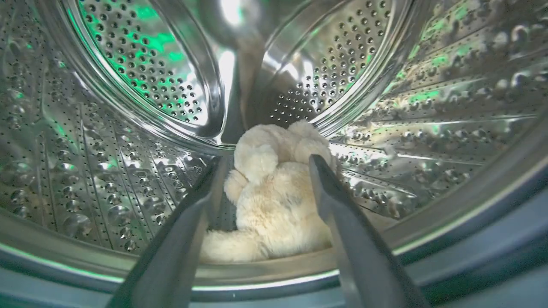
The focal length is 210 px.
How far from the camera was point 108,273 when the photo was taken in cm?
13.9

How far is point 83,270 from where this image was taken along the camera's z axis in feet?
0.433

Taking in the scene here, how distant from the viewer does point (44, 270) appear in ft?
0.390

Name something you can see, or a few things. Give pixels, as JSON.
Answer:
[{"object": "plush toy", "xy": [274, 201]}, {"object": "steel drum", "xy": [141, 64]}]
